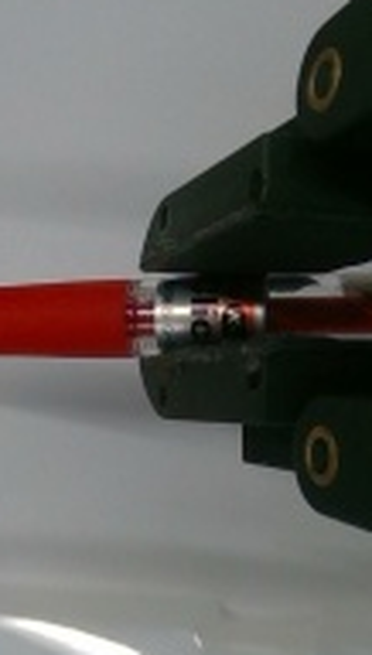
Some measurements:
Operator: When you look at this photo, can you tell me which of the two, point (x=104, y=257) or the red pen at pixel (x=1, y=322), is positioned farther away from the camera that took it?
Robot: point (x=104, y=257)
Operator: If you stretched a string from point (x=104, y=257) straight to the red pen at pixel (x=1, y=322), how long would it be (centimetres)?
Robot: about 7.4 cm
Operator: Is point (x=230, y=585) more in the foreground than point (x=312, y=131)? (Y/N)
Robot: N
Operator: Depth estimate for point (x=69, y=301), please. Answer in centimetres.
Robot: about 9.1 cm
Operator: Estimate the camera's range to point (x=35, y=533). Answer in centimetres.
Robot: about 16.9 cm
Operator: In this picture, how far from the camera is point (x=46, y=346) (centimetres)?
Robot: about 9.3 cm
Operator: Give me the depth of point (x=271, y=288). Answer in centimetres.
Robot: about 9.2 cm
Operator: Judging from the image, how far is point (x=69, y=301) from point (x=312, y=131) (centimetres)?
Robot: about 3.6 cm
